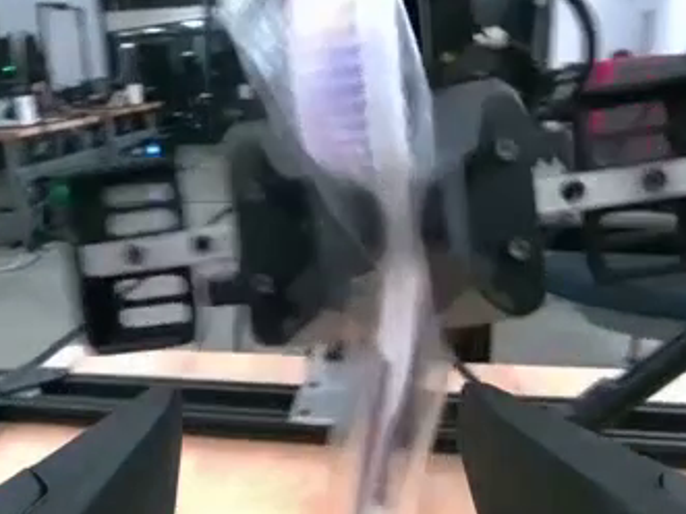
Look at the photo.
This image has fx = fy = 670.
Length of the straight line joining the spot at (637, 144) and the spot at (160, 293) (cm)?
roughly 14.1 centimeters

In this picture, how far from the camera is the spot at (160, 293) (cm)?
It's about 19.6 centimeters away.

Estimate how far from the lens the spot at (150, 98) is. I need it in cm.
Around 578.6 centimeters.

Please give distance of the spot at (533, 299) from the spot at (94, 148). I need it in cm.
It's about 583.7 centimeters.

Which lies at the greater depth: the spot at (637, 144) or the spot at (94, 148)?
The spot at (94, 148), it's more distant.

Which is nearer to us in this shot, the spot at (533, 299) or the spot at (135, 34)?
The spot at (533, 299), it seems.

